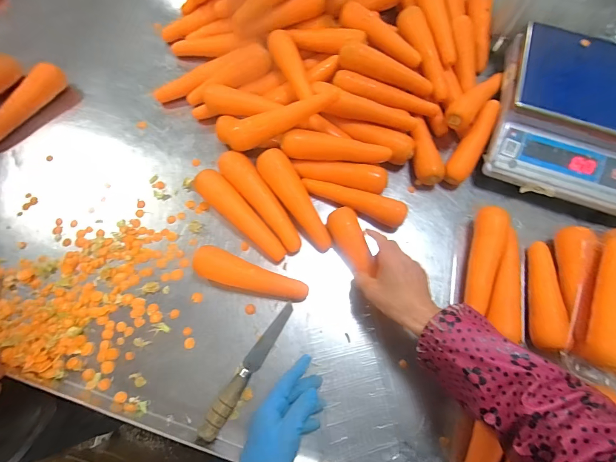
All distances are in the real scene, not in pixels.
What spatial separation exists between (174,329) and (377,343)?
304mm

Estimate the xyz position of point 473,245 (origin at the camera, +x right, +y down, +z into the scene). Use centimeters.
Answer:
(27.2, 2.3, 51.8)

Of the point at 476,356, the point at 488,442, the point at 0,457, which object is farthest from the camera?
the point at 0,457

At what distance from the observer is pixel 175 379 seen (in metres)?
0.450

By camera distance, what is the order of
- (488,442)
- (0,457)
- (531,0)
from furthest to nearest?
(531,0)
(0,457)
(488,442)

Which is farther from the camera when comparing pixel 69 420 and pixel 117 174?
pixel 69 420

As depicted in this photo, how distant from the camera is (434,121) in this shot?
2.020 ft

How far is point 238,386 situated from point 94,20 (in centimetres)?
122.6

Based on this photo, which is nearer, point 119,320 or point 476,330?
point 476,330

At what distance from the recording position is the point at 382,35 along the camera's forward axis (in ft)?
1.984

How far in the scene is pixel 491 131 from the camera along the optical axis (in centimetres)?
56.9

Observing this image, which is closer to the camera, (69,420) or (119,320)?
(119,320)

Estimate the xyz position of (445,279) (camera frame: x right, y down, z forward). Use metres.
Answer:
(0.225, 0.079, 0.515)

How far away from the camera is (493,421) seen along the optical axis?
330 mm

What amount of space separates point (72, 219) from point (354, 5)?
63.7 centimetres

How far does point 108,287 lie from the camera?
489mm

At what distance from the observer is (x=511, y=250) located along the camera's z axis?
506mm

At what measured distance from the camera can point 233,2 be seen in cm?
63.7

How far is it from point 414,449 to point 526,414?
18.7 cm

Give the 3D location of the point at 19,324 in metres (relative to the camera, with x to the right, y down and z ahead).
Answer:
(-0.427, 0.138, 0.466)

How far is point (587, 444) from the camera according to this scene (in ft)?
0.899

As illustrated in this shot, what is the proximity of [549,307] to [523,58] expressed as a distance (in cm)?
43.4

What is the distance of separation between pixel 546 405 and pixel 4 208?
80.4cm
